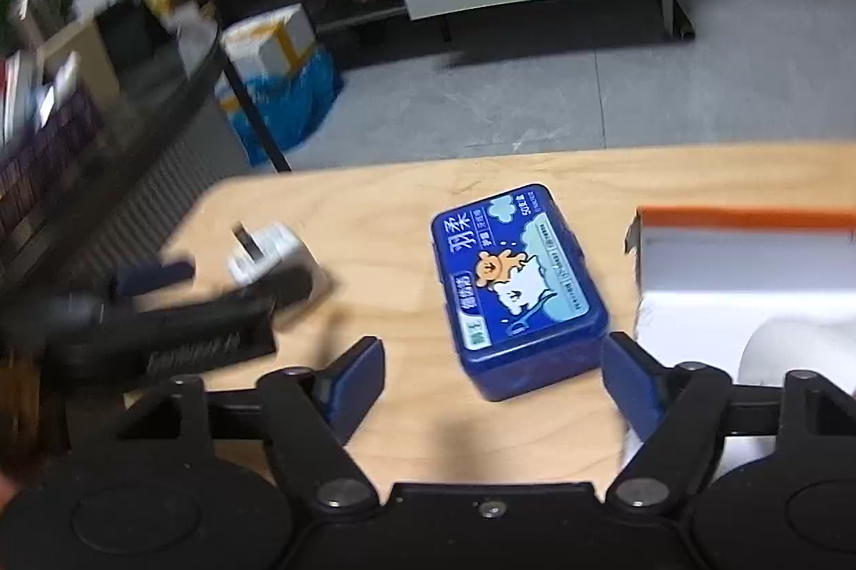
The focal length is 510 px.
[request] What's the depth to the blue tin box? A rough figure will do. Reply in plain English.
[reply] Estimated at 18cm.
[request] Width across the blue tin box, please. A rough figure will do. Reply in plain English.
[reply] Roughly 5cm.
